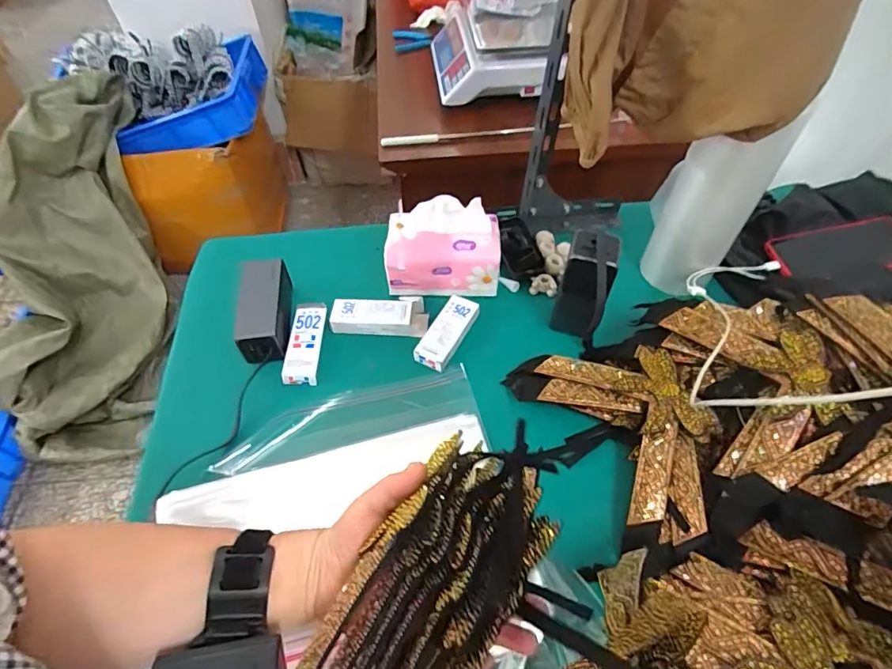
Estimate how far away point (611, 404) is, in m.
0.47
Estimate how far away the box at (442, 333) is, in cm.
59.1
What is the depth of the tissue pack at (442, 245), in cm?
62.7
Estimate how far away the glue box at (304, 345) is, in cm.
58.2
